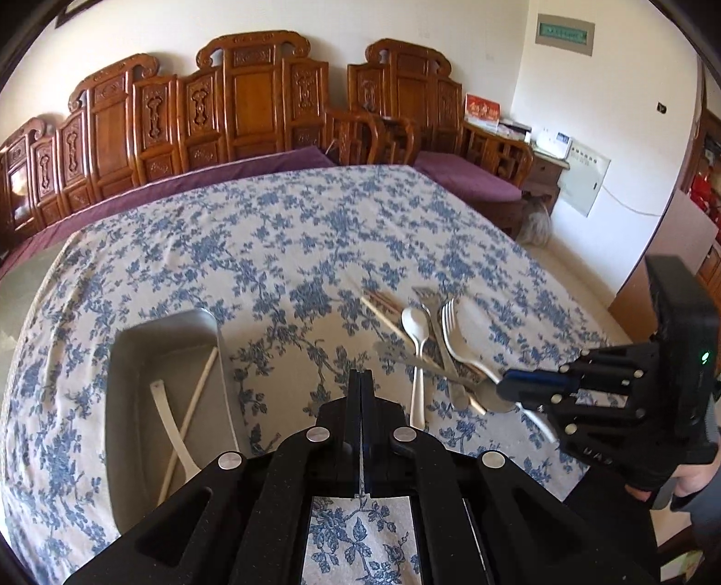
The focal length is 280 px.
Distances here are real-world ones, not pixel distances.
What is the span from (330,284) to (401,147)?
799 mm

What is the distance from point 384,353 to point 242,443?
169mm

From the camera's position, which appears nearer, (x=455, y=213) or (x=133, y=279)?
(x=133, y=279)

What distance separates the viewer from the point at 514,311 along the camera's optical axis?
1.181 feet

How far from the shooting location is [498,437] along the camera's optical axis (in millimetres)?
226

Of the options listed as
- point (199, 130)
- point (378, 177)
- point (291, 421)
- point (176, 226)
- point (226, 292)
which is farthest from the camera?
point (199, 130)

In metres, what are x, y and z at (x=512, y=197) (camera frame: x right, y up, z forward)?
(0.663, 0.426, 1.062)

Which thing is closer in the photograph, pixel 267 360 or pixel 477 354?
pixel 267 360

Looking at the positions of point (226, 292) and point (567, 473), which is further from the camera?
point (226, 292)

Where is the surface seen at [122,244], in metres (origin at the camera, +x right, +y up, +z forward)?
(-0.466, 0.103, 0.401)

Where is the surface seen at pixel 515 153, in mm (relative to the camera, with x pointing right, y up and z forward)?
(778, 715, 1151)

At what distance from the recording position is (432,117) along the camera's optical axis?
1.330 meters

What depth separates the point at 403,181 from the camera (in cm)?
67.4

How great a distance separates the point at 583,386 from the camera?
15.2cm

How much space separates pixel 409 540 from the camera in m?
0.155

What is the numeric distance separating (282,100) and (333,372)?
1.270 meters

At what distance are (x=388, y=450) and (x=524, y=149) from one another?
145.4cm

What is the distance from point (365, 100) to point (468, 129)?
24.44 inches

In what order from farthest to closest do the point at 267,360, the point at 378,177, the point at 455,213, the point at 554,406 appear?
the point at 378,177, the point at 455,213, the point at 267,360, the point at 554,406

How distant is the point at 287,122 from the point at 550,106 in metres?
1.644

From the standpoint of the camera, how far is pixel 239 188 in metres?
0.575

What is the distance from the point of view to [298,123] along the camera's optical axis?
1120 mm

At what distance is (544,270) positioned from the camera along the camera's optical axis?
45.4 cm
